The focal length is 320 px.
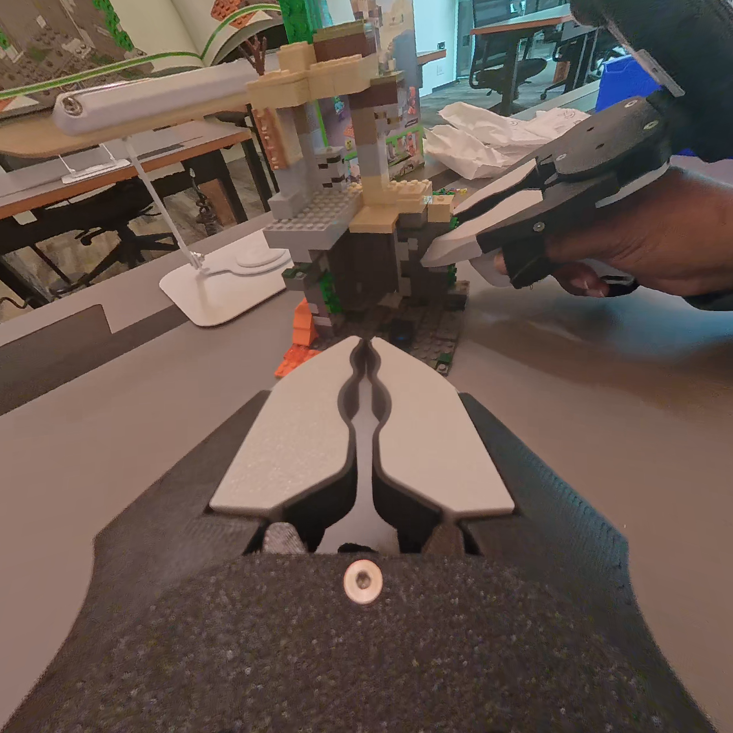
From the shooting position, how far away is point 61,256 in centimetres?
255.2

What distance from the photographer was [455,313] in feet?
0.873

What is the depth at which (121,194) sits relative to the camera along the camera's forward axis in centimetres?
138.3

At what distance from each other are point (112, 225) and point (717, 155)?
2388 millimetres

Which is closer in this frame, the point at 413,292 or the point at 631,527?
the point at 631,527

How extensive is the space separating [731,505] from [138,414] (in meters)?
0.363

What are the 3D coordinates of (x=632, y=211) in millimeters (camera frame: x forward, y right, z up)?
(176, 151, 88)

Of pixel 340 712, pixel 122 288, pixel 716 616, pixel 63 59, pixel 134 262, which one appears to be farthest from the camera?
pixel 134 262

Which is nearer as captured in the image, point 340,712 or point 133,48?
point 340,712

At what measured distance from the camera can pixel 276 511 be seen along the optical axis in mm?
63

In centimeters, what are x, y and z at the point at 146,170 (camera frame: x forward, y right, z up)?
(118.8, -82.1, 73.8)

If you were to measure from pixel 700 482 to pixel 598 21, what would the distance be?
221 millimetres

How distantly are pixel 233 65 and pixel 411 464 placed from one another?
34.9 centimetres

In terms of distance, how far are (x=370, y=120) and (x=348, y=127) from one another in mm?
306

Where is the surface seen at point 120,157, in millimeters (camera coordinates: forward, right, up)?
(1239, -958, 818)

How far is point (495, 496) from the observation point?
2.61 inches

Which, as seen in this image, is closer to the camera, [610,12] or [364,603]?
[364,603]

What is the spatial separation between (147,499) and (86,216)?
187.9cm

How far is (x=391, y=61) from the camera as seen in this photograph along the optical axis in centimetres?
43.8

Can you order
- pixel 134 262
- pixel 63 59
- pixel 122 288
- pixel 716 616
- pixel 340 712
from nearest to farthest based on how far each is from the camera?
pixel 340 712 → pixel 716 616 → pixel 63 59 → pixel 122 288 → pixel 134 262

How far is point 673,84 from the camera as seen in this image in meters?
0.142

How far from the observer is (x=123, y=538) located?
0.058 metres

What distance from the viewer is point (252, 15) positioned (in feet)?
0.761
